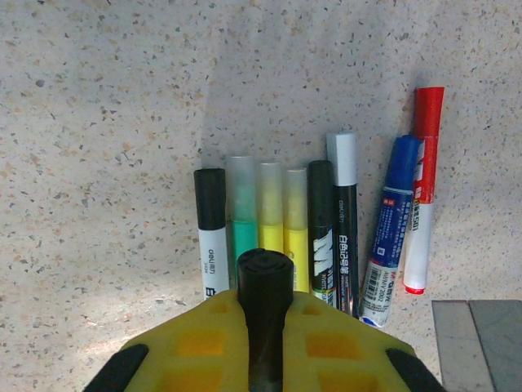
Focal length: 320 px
Query: To check whether a tray fits between them, you run a ruler from the black pen cap at (x=209, y=180) toward the red pen cap at (x=428, y=97). Which way in the picture does it point, right or left? Format: JSON
Result: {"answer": "right"}
Query: To find the black pen cap at (x=209, y=180) in the image after spotting the red pen cap at (x=428, y=97), should I look left or right? Format: JSON
Result: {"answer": "left"}
